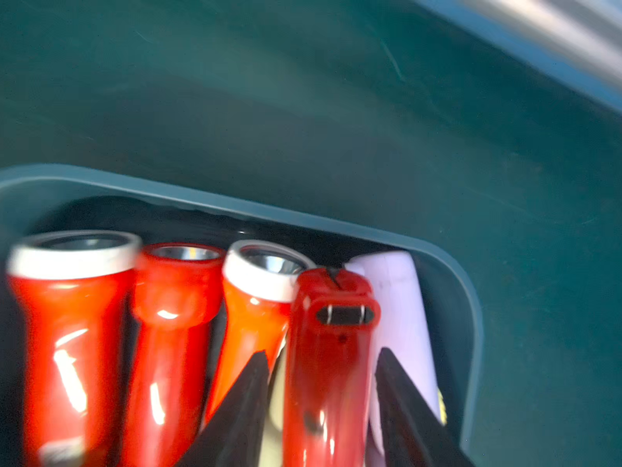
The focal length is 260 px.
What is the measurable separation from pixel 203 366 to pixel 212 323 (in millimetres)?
22

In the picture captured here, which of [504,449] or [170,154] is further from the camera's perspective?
[504,449]

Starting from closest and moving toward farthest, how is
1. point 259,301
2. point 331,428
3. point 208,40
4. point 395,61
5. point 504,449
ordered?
1. point 331,428
2. point 259,301
3. point 208,40
4. point 395,61
5. point 504,449

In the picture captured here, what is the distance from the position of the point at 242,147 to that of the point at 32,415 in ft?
0.554

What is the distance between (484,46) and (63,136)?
1.020 feet

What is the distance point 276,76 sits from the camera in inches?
7.07

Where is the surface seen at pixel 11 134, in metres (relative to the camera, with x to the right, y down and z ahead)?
(-0.172, -0.053, 0.149)

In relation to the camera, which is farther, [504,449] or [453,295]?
[504,449]

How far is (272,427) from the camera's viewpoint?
146mm

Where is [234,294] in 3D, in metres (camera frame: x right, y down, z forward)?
(-0.037, 0.027, 0.127)

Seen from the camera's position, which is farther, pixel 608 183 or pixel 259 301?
pixel 608 183

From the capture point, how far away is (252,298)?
125 mm

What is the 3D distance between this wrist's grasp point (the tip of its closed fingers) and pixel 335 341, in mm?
13

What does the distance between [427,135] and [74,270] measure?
0.770 ft

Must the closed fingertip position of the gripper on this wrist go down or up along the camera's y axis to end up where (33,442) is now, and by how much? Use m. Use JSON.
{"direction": "down", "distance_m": 0.047}

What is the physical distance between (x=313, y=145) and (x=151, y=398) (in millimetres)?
170

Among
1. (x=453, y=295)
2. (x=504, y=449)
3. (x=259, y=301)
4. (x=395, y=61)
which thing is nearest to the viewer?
(x=259, y=301)

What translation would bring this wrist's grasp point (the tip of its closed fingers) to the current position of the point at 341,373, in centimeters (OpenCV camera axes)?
(1.0, 0.3, 0.7)

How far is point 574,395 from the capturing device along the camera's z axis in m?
0.247

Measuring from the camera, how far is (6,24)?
0.481 feet

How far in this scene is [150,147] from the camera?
16.4 cm

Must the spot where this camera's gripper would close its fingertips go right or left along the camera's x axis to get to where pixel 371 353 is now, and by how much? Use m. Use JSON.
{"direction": "right", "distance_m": 0.023}

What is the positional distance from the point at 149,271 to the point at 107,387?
65 millimetres

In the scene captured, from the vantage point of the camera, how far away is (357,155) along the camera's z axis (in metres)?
0.193

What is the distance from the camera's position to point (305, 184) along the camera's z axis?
0.609ft

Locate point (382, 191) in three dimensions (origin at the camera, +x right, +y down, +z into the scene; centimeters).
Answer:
(5.4, -3.0, 19.8)

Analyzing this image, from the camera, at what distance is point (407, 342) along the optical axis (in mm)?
128
